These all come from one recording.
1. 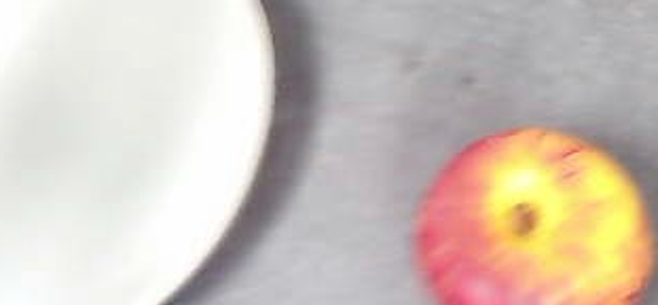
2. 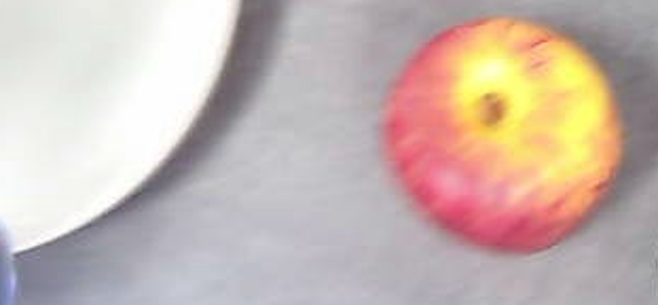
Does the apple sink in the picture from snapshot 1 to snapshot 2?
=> No.
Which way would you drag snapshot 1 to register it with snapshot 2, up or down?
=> Up.
